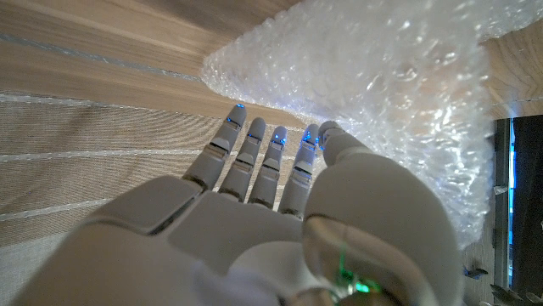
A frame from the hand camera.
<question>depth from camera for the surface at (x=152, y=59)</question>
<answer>About 241 mm</answer>
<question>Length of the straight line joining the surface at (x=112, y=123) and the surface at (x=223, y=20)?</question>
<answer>About 461 mm</answer>
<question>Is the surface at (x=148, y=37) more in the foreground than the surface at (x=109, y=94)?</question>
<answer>Yes</answer>
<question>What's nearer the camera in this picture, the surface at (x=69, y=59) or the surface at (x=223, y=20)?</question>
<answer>The surface at (x=223, y=20)</answer>
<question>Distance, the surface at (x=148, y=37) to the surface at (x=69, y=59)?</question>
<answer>About 146 mm</answer>
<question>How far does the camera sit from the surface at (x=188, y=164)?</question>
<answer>About 563 mm</answer>
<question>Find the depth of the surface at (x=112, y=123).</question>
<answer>About 463 mm</answer>
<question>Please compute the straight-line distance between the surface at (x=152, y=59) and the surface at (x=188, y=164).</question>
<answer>About 363 mm</answer>
